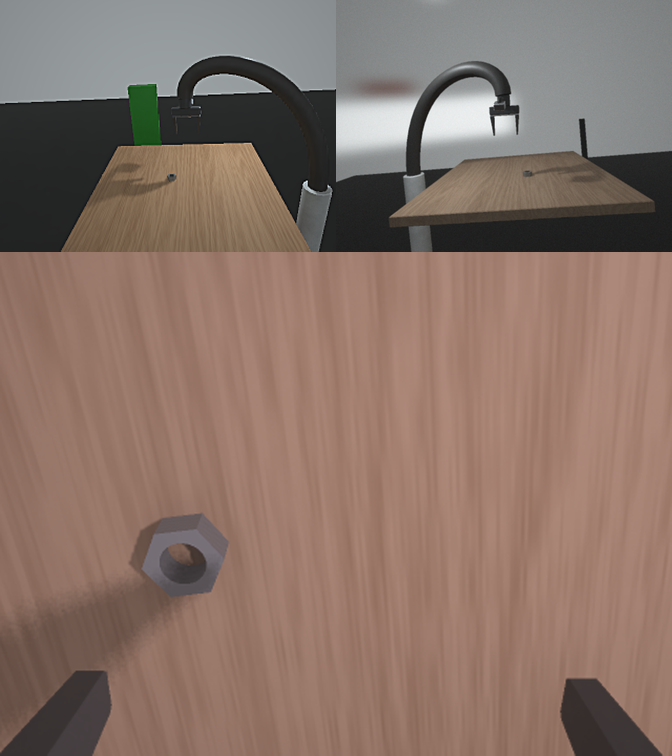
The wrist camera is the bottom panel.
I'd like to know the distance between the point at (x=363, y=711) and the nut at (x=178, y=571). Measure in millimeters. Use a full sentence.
The actual distance between the point at (x=363, y=711) and the nut at (x=178, y=571) is close to 127mm.
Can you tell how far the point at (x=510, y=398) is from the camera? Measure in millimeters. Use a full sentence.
The point at (x=510, y=398) sits 276mm from the camera.
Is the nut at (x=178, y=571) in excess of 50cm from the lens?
no
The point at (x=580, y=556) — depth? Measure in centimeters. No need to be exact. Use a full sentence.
The z-distance from the camera to the point at (x=580, y=556) is 31cm.
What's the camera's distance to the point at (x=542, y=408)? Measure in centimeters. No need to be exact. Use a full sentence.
The estimated depth of the point at (x=542, y=408) from the camera is 28cm.
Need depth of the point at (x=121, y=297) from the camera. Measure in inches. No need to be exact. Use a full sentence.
The point at (x=121, y=297) appears at a camera distance of 10in.
